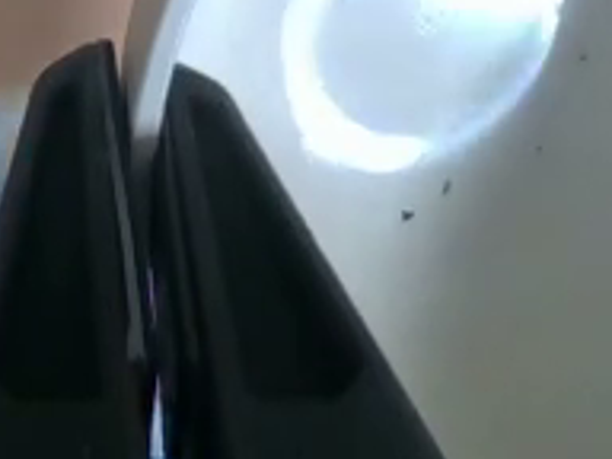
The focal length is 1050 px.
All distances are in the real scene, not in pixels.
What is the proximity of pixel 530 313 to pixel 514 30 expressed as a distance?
0.148ft

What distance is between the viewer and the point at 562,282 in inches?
7.11

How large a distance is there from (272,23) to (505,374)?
0.220 feet

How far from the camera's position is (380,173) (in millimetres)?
172

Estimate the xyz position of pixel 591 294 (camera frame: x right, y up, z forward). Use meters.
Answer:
(0.043, -0.010, 0.180)

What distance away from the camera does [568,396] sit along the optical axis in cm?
17.6

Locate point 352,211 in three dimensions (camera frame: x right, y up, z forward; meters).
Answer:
(0.007, 0.003, 0.170)

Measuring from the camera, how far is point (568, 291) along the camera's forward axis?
18.0 centimetres

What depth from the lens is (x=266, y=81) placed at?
155 millimetres

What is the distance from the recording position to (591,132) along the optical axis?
181mm

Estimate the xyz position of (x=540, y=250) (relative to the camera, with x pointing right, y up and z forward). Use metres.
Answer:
(0.036, -0.003, 0.181)

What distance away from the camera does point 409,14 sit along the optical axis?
0.164 metres

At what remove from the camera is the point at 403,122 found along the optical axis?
0.563 feet

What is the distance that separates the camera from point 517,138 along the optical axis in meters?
0.180

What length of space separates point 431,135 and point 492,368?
1.48 inches
